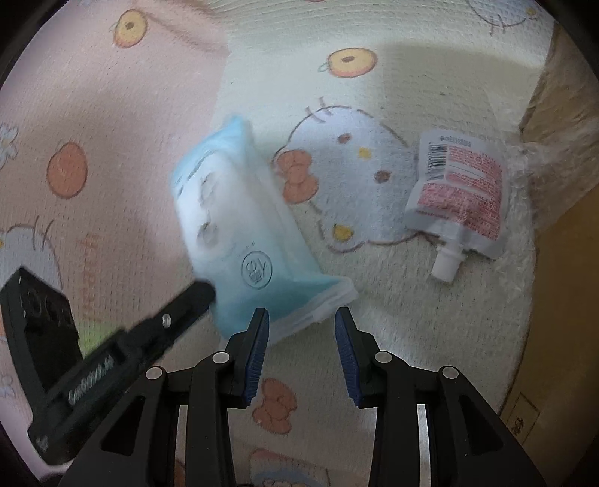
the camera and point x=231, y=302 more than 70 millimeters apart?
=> Yes
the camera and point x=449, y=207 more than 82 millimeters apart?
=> Yes
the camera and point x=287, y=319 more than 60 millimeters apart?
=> Yes
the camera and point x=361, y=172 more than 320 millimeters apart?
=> No
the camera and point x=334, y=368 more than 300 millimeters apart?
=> No
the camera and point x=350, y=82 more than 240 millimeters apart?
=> No
